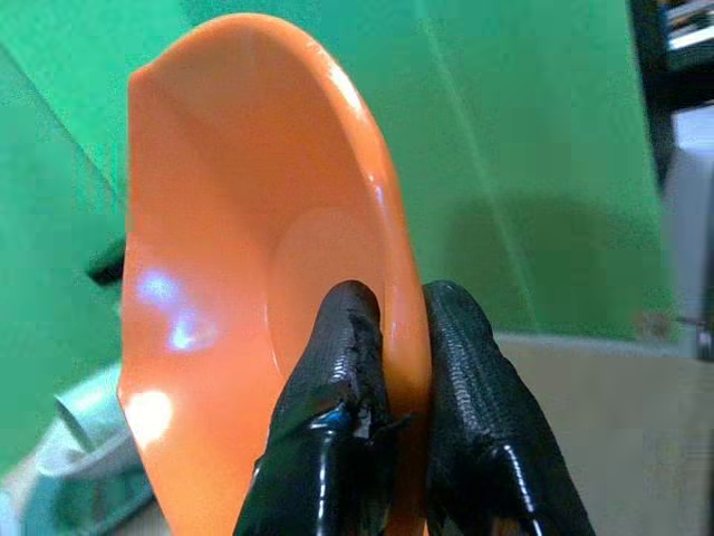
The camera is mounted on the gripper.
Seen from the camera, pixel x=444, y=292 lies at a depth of 7.7 cm.
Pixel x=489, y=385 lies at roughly 6.1 cm from the camera.
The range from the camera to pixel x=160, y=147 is 16.9 cm.
